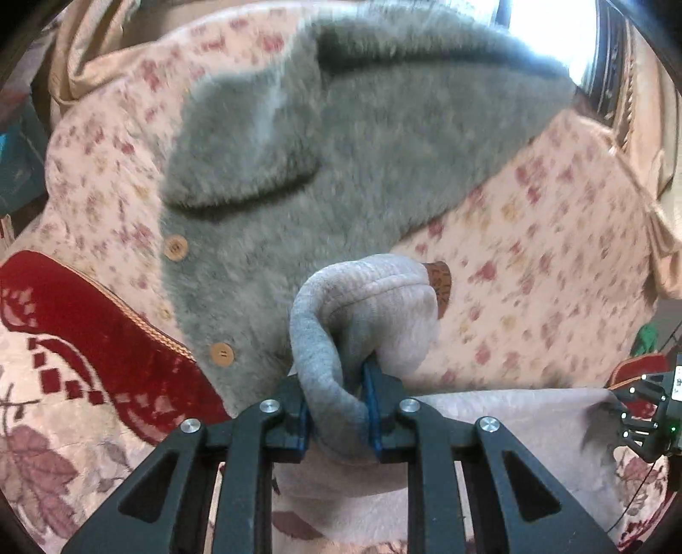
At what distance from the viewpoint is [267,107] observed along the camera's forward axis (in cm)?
17.8

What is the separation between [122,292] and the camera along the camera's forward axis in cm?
25.1

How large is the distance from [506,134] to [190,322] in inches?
16.11

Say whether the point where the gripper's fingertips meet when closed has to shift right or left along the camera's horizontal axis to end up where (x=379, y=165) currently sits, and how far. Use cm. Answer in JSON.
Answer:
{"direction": "right", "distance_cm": 3.8}

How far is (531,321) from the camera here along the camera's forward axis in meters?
0.308

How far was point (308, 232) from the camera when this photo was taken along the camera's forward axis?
0.223 metres

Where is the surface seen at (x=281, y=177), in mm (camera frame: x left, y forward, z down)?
(49, 209, -94)

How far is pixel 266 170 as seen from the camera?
0.201 m

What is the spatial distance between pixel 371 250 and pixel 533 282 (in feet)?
0.835

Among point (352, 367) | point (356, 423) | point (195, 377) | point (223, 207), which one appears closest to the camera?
point (356, 423)

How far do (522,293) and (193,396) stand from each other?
0.445 meters

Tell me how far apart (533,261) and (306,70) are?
1.161 feet

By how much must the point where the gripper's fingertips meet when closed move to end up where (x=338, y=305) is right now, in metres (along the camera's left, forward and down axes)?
(0.000, -0.013, -0.026)

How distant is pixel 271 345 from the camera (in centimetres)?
24.8

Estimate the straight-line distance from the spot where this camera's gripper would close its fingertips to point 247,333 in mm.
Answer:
149

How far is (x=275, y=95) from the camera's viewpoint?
0.173 meters

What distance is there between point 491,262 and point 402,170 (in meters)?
0.165

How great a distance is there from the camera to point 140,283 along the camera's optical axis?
25.1 centimetres

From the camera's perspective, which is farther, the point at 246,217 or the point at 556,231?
the point at 556,231

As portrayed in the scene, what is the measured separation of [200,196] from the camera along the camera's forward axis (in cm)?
21.0

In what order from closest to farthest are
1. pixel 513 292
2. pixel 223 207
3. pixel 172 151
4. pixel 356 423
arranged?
pixel 356 423 → pixel 172 151 → pixel 223 207 → pixel 513 292

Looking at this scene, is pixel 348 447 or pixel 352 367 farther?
pixel 352 367

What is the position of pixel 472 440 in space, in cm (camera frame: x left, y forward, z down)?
(-4.0, 6.0, 4.5)

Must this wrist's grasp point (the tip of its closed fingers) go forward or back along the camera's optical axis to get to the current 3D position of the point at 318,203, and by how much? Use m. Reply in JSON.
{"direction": "forward", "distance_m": 0.092}

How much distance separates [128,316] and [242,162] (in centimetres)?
23.5

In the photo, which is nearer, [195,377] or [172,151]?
[172,151]

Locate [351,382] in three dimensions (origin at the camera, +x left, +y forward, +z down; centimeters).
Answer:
(-0.5, 11.3, 4.3)
